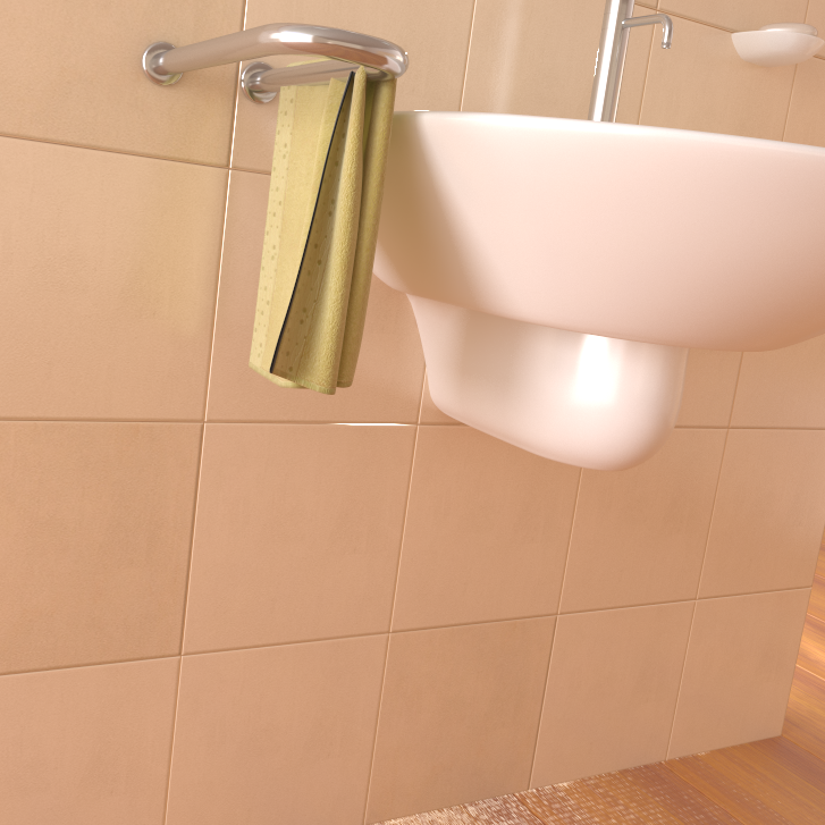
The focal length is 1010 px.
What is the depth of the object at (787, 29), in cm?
131.3
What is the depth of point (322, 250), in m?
0.87
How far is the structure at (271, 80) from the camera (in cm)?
86.3
